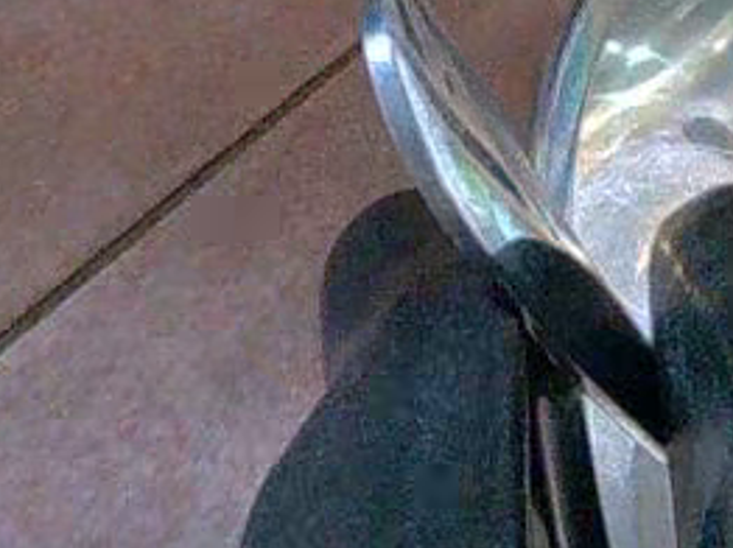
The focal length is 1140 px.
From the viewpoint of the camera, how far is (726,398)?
0.228 feet

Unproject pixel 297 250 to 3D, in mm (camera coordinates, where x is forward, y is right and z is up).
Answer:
(158, -9, 3)

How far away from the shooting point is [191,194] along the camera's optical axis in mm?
153

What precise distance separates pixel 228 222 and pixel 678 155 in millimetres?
71

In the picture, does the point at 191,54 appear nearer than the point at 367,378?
No

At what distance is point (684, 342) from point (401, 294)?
0.021m

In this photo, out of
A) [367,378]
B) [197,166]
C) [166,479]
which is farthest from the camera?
[197,166]

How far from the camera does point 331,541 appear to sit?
0.205 ft

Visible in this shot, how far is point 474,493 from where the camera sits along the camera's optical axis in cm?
6.4

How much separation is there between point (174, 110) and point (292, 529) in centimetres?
10.3

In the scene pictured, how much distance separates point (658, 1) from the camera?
0.532 ft

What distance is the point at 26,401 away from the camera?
0.131 metres

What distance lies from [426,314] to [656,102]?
0.109 m

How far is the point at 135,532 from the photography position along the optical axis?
0.428 ft

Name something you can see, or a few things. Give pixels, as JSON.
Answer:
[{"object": "flat steel utensil handle", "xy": [474, 183]}]

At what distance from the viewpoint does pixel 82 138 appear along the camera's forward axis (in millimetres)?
149

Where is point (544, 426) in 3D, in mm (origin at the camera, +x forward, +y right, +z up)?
(85, 13, -11)
